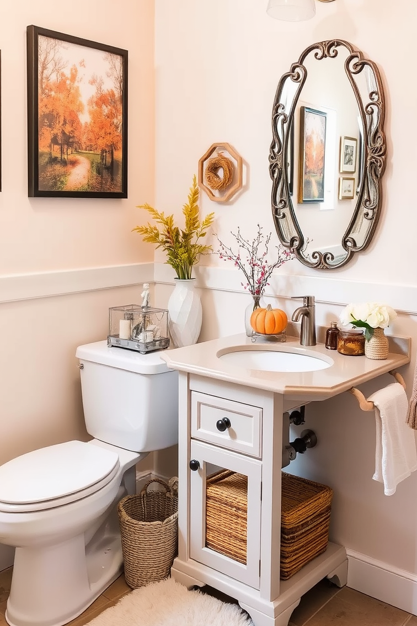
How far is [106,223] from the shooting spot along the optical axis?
262 cm

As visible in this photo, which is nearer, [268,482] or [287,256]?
[268,482]

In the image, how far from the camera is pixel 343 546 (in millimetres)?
2300

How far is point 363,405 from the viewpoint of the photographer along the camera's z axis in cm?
181

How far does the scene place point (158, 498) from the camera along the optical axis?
244 cm

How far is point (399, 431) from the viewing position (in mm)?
1882

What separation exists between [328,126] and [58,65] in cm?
102

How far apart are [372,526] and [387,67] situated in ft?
5.08

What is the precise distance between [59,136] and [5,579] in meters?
1.61

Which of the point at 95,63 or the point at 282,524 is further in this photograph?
the point at 95,63

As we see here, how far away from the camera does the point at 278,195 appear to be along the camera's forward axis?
92.1 inches

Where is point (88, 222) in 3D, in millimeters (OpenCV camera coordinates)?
(-482, -365, 2545)

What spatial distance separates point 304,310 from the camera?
7.23 ft

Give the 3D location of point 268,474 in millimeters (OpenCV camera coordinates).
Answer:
(178, 473, 1885)

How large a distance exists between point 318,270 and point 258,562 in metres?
1.00

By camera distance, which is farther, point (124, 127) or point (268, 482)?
point (124, 127)

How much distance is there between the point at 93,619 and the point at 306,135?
69.0 inches

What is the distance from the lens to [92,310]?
2605 millimetres

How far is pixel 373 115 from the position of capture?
205 centimetres

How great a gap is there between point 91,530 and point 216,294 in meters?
1.01

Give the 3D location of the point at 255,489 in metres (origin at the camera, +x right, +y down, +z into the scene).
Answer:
(0.14, 0.53, 1.93)
